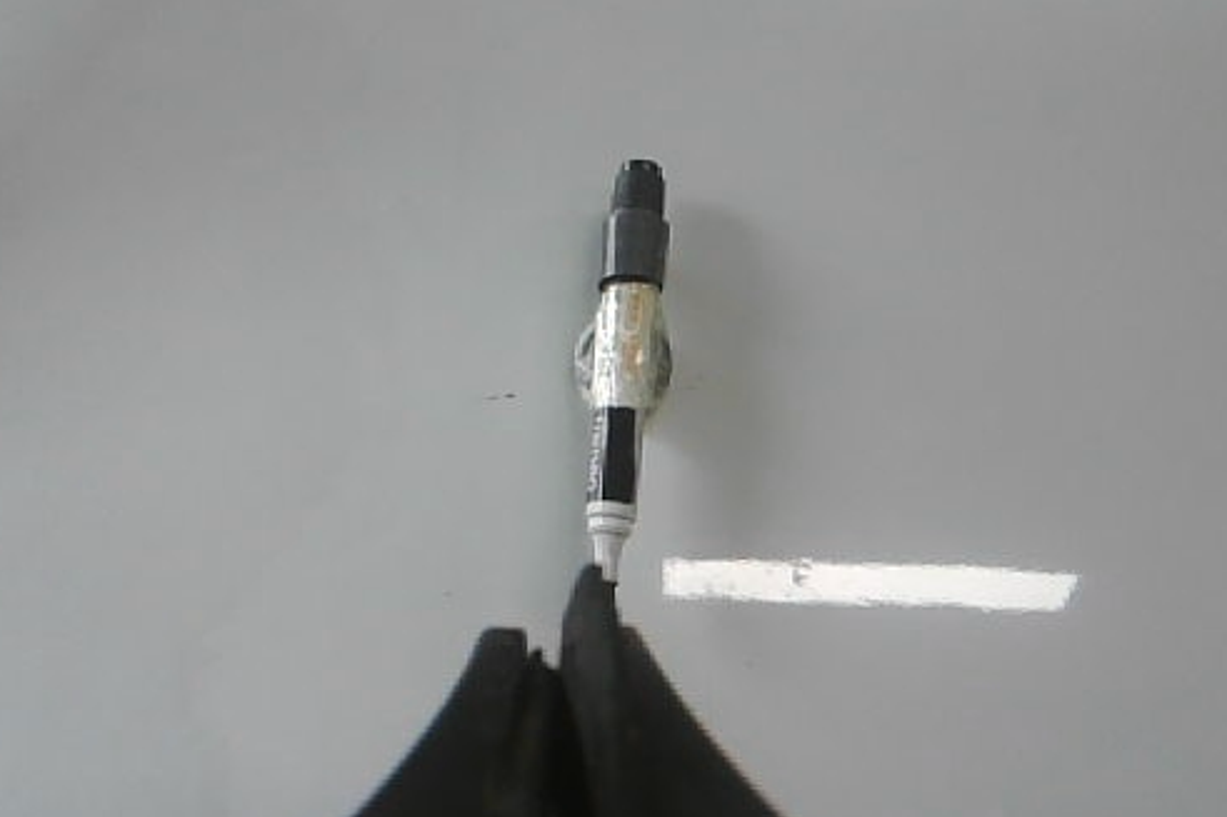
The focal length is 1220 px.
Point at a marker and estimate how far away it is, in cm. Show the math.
Pixel: (620, 363)
Edge pixels: (623, 166), (623, 545)
Apparent size = 545 − 166 = 379 px
Actual size ≈ 11.7 cm
Distance = focal length × actual size / apparent size = 1220 × 11.7 / 379 = 37.7 cm
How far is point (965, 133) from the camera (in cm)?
39.8
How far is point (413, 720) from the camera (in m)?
0.362
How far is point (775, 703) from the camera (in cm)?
36.2
